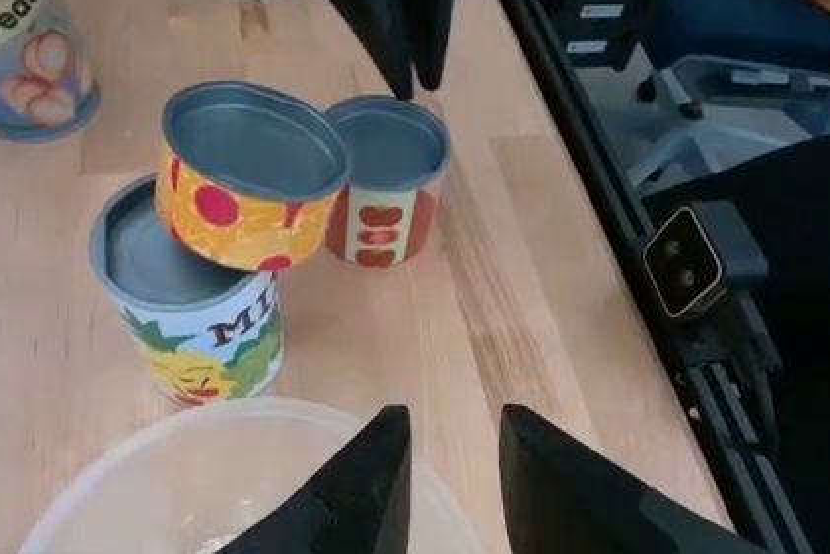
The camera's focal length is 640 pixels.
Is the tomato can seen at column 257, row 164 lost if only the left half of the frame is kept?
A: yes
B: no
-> B: no
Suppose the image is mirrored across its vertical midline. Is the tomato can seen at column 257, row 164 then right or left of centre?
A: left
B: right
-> B: right
